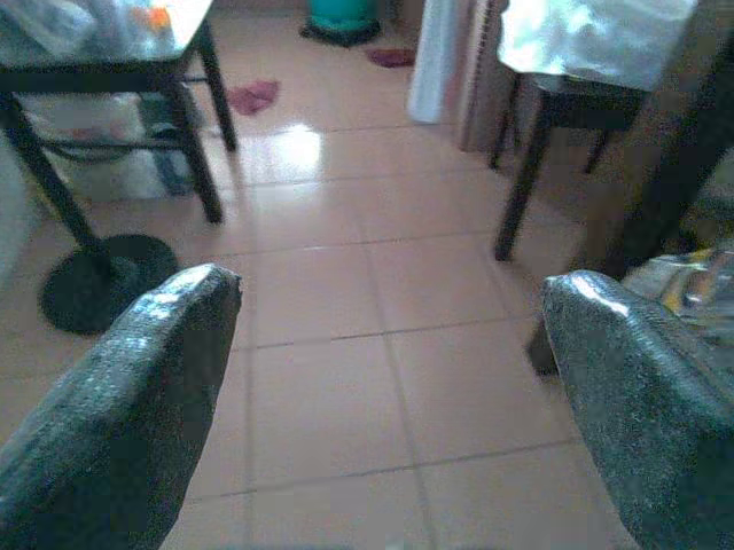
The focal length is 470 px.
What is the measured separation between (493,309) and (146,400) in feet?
3.283

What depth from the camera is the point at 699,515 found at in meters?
0.060

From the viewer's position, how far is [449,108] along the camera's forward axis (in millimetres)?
1482

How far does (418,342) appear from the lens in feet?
3.164

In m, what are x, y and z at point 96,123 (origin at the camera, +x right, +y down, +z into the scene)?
(-0.613, -0.329, 1.046)

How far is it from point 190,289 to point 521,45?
3.140 feet

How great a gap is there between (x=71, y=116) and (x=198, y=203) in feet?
1.135

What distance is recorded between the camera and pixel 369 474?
0.809m

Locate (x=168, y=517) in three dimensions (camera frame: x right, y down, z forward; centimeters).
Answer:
(-3.0, 3.8, 7.0)

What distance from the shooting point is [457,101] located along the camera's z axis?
142.6 centimetres

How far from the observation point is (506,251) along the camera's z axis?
108.8cm

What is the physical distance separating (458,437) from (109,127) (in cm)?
102.2

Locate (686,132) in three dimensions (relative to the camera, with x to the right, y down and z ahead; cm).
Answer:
(36.5, -15.6, 53.1)

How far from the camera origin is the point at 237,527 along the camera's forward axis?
750 mm

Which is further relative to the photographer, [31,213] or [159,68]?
[31,213]

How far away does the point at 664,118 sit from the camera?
546 millimetres

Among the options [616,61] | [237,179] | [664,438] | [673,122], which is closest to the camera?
[664,438]

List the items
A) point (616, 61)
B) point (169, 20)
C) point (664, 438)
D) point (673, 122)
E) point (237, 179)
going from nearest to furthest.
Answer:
point (664, 438) < point (673, 122) < point (616, 61) < point (169, 20) < point (237, 179)

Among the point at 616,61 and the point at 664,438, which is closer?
the point at 664,438

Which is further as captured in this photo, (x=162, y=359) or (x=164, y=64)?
(x=164, y=64)

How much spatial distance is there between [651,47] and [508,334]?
0.579m

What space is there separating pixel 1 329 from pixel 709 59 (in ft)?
4.170

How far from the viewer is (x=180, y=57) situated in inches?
35.87
